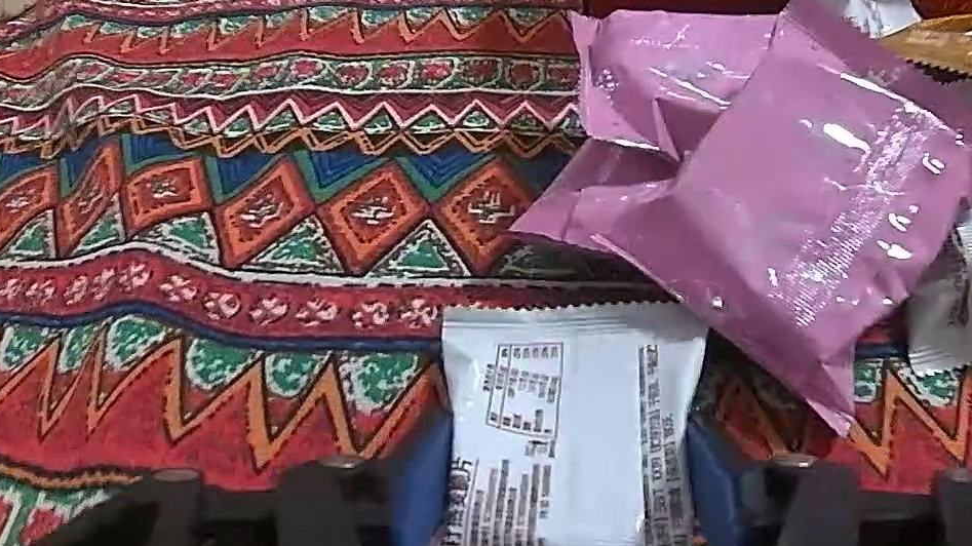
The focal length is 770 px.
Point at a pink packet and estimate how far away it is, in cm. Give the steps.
Position in the image: (831, 184)
Endpoints: (718, 120), (919, 281)
Span in pixels = sqrt((919 - 718)**2 + (281 - 120)**2) = 258 px
True span ~ 6.4 cm
Depth = focal length * true span / span in pixels = 770 * 6.4 / 258 = 19.1 cm
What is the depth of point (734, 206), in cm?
17.9
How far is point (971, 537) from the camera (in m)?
0.08
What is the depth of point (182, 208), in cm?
22.2
